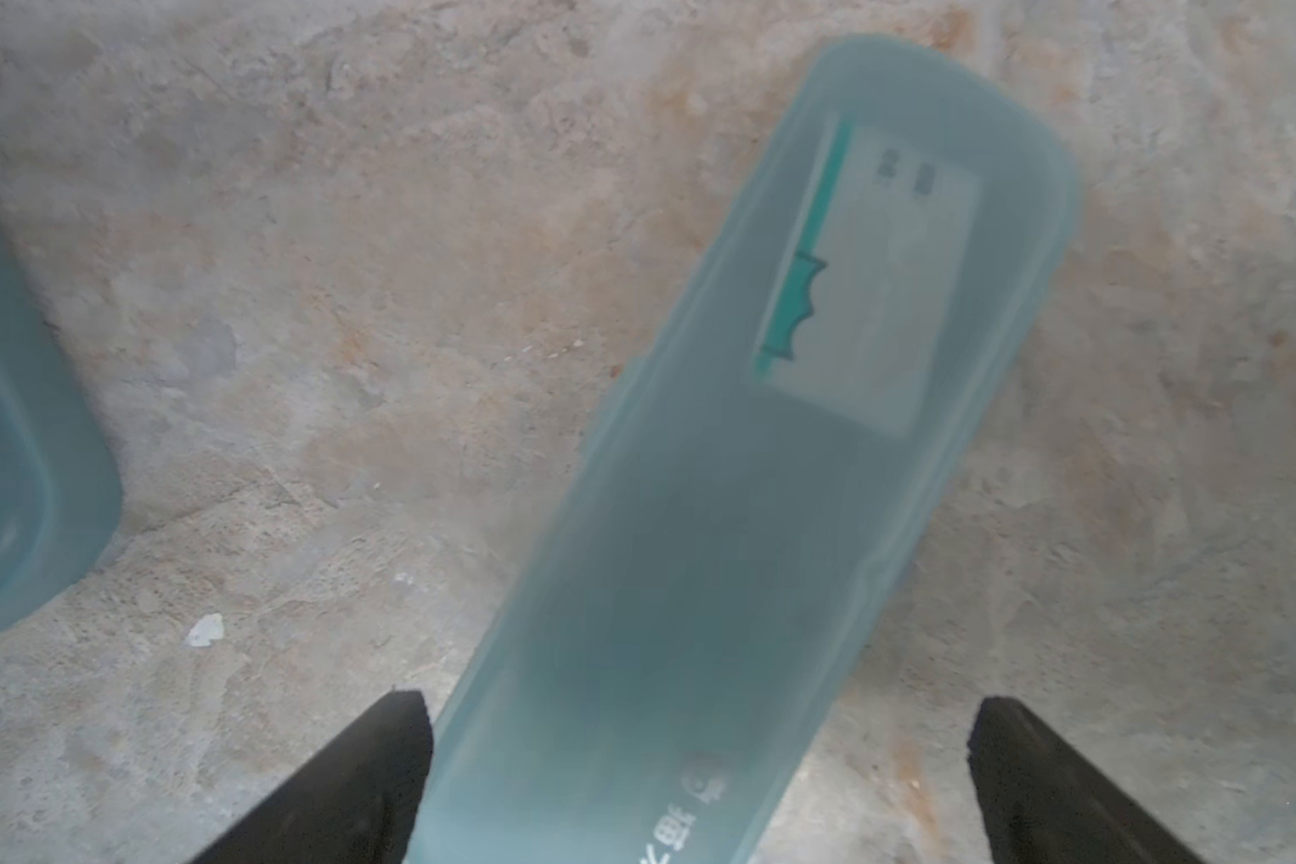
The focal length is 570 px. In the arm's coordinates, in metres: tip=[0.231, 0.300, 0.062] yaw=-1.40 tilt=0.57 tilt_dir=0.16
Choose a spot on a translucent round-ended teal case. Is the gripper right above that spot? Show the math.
Translucent round-ended teal case: pixel (650, 684)
Going straight down, the gripper lands at: (704, 641)
Gap right in the image ~ -0.013 m
Gap up in the image ~ -0.009 m
Image right, in the arm's axes = (cos(yaw), sin(yaw)) = (cos(-1.40), sin(-1.40)) = (0.170, -0.985)
Image up, in the arm's axes = (-sin(yaw), cos(yaw)) = (0.985, 0.170)
Move = gap right * image right + gap up * image up = -0.013 * (0.170, -0.985) + (-0.009) * (0.985, 0.170) = (-0.011, 0.011) m
Goal = tip + move = (0.231, 0.300) + (-0.011, 0.011) = (0.220, 0.311) m
Length of the move = sqrt((-0.011)**2 + 0.011**2) = 0.016 m
Lined up (within 0.02 m)? 0.016 < 0.02, so yes
